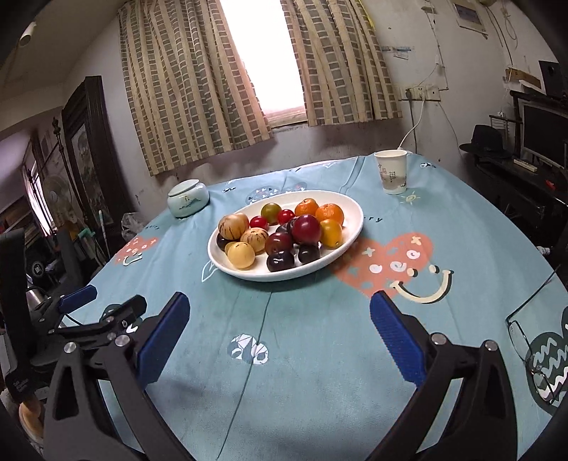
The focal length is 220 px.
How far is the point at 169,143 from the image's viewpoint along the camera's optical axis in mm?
1127

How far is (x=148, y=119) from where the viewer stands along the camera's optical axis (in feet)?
3.569

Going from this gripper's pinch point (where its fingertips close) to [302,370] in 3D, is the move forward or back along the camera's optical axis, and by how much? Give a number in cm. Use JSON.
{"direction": "forward", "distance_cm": 4.0}

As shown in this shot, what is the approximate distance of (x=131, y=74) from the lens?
90.7 centimetres

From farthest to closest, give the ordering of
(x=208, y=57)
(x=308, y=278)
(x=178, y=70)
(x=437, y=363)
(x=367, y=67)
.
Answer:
1. (x=178, y=70)
2. (x=208, y=57)
3. (x=367, y=67)
4. (x=308, y=278)
5. (x=437, y=363)

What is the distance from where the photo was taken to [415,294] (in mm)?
199

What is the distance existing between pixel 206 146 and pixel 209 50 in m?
0.562

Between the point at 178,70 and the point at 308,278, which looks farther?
the point at 178,70

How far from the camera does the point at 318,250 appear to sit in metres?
0.310

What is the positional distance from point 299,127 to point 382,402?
1172mm

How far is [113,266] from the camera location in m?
0.439

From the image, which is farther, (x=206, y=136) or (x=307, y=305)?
(x=206, y=136)

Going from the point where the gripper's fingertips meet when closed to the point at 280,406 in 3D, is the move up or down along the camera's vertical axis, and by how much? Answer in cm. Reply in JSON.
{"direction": "down", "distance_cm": 11.1}

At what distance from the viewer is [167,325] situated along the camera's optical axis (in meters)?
0.081

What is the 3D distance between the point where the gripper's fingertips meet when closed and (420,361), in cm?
8.9

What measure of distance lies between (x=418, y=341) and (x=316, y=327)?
156 mm

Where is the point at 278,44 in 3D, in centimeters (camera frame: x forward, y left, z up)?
(84.2, 1.6, 99.7)

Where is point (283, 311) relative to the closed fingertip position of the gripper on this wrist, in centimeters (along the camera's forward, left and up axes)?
(10.9, -0.1, -5.4)

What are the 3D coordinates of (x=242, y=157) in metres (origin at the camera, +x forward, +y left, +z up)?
(1.204, 0.225, 0.431)

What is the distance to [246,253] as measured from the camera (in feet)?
0.980

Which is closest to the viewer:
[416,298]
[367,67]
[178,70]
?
[416,298]

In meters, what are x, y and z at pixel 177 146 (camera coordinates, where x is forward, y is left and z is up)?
(1.160, 0.635, 0.518)

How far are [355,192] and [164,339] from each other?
45.3 centimetres

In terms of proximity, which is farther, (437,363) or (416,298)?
(416,298)

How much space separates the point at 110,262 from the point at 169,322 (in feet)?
1.858

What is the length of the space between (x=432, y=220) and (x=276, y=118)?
3.320 ft

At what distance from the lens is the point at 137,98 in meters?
1.005
